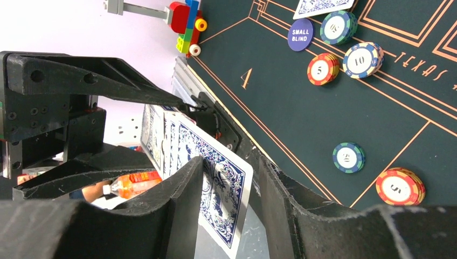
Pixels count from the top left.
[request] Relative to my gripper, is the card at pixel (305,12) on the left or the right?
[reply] Right.
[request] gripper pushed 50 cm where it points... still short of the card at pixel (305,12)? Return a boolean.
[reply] False
